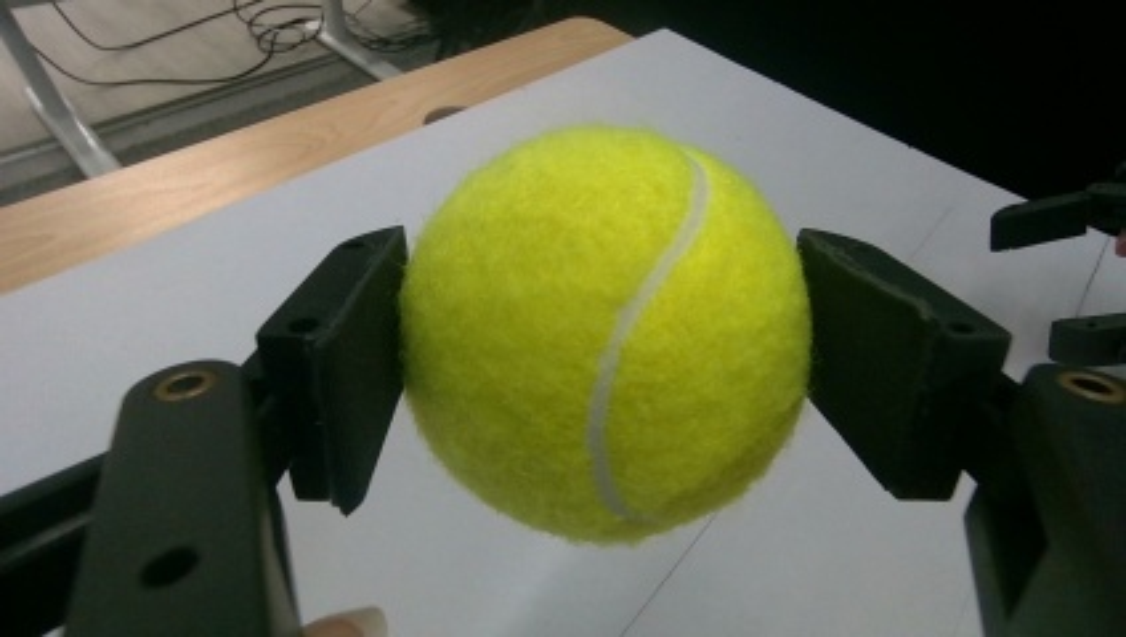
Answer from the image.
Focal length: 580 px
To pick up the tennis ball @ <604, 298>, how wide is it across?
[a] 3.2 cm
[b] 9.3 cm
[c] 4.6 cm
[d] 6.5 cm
d
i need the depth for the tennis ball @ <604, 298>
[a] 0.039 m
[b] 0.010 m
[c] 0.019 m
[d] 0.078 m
d
